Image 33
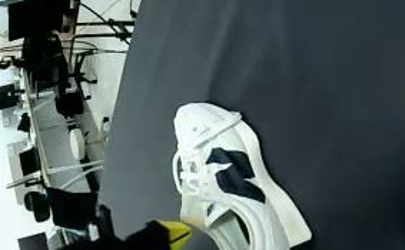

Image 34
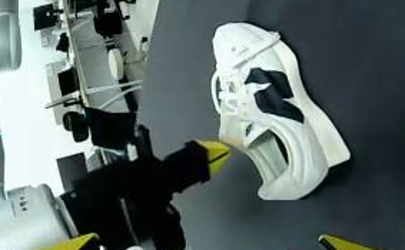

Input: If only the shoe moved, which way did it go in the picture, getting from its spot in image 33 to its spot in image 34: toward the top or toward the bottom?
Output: Toward the top
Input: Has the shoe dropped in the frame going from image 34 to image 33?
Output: Yes
